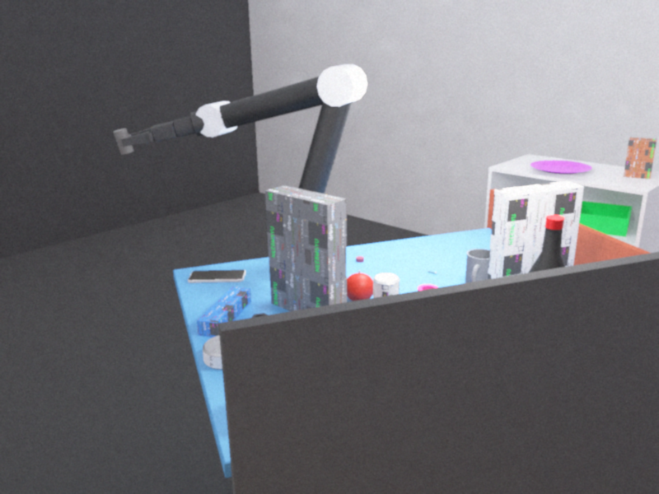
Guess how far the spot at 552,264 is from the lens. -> approximately 104 centimetres
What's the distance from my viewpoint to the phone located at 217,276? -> approximately 157 centimetres
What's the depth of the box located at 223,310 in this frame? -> approximately 131 centimetres
